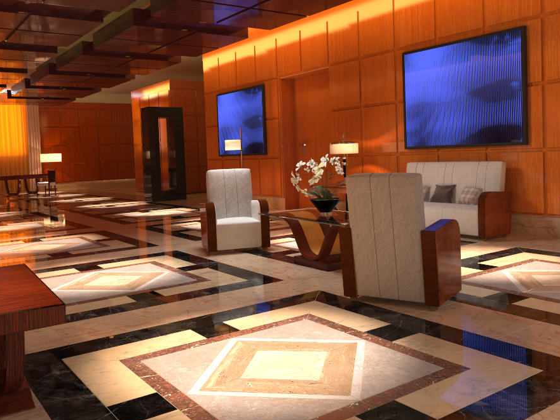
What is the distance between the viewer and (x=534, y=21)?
21.7 feet

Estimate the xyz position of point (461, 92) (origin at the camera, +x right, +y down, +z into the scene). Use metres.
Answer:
(2.46, -1.59, 7.52)

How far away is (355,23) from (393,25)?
2.88ft

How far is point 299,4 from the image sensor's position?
7.98 m

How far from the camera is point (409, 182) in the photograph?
377 centimetres

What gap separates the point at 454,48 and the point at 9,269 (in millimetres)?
6357

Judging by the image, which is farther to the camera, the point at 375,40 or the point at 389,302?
the point at 375,40

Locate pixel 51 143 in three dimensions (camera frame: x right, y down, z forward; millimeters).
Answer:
(-9794, -2873, 24302)

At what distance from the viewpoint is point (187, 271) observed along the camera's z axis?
5.62m

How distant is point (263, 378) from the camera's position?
2.88 meters

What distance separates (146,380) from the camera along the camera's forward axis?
9.57 feet

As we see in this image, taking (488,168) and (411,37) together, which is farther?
(411,37)

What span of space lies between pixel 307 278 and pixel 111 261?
2479 millimetres

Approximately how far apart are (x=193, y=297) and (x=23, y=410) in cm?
202

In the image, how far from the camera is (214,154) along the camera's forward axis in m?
13.6

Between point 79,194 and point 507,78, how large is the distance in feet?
53.4

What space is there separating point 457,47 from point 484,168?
1.74m

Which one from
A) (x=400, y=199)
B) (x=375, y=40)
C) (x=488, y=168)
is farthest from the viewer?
(x=375, y=40)

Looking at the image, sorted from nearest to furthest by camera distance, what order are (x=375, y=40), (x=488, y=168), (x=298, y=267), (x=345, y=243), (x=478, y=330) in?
(x=478, y=330), (x=345, y=243), (x=298, y=267), (x=488, y=168), (x=375, y=40)

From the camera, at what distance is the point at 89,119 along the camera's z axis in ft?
82.4

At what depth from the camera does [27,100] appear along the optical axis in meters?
19.1

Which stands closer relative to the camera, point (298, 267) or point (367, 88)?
point (298, 267)

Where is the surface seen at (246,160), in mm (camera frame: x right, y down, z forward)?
(-740, -1093, 12375)
